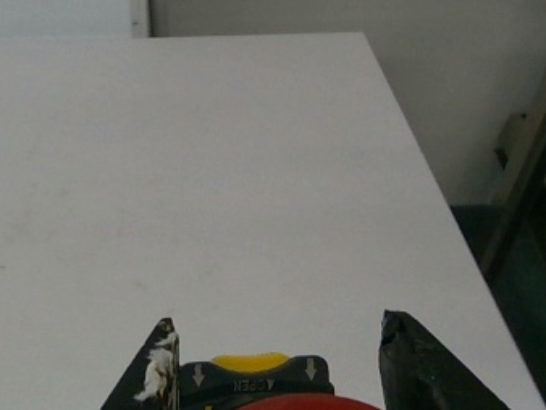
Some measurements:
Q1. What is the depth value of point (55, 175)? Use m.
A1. 0.542

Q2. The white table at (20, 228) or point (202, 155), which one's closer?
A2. white table at (20, 228)

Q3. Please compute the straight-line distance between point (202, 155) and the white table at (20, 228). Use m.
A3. 0.167

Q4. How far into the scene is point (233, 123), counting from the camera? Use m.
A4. 0.611

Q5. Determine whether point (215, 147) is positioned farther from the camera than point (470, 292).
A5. yep

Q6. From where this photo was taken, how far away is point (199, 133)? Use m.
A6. 0.597

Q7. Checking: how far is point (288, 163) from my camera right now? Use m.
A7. 0.574

